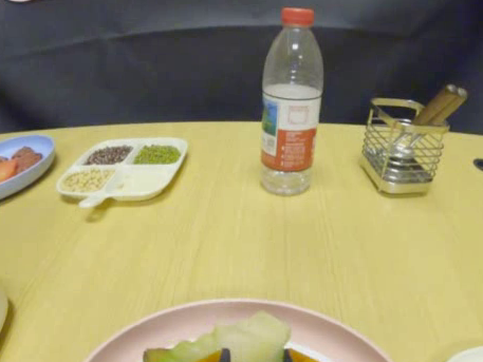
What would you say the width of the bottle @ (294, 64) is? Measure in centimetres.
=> 5.9 cm
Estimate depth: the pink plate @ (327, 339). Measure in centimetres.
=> 20.5 cm
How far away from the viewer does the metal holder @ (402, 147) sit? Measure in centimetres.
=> 38.0 cm
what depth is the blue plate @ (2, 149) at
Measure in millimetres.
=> 468 mm
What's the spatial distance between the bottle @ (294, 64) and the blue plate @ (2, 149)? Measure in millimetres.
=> 533 mm
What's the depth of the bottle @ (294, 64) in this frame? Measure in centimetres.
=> 31.3 cm
